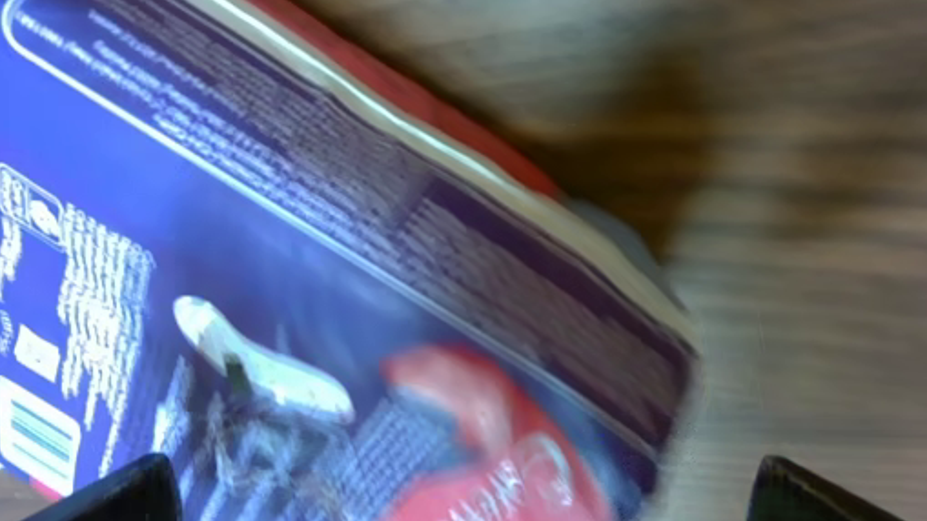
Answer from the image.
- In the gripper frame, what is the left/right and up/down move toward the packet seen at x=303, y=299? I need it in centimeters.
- 2.5 cm left, 2.8 cm up
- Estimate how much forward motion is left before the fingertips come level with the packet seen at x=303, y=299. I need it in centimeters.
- 1.1 cm
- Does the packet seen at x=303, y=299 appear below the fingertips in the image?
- no
